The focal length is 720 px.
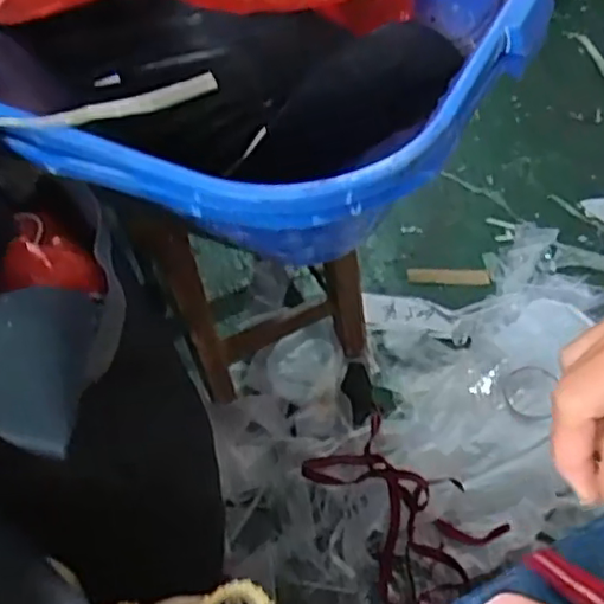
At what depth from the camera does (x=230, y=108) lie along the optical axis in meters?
0.565

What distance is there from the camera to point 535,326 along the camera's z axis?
0.974 m

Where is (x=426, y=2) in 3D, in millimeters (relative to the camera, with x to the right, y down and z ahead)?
(133, -317, 739)

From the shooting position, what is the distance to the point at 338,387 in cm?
100.7

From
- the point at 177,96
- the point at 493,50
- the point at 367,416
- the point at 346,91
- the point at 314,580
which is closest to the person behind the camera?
the point at 177,96

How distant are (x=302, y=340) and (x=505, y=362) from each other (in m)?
0.286

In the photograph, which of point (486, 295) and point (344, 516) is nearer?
point (344, 516)

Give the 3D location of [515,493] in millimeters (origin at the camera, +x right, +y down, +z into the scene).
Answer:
(272, 243, 895)

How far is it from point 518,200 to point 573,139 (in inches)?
7.22

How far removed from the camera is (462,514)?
2.910ft

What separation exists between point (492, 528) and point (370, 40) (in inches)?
24.31

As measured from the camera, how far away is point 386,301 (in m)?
1.117

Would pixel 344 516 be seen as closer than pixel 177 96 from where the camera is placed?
No

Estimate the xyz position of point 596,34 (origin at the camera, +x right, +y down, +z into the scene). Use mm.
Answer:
(626, -569, 1452)

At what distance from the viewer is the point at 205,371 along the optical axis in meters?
0.903

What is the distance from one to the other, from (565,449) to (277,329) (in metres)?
0.704

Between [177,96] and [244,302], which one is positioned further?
[244,302]

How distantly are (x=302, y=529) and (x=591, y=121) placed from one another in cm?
93.7

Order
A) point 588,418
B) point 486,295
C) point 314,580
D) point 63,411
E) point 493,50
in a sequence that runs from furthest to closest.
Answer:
1. point 486,295
2. point 314,580
3. point 493,50
4. point 63,411
5. point 588,418

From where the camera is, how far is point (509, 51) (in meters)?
0.489

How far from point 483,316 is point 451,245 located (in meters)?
0.174

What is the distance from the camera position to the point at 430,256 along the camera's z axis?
3.831 ft

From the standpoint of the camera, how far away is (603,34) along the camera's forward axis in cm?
145.0
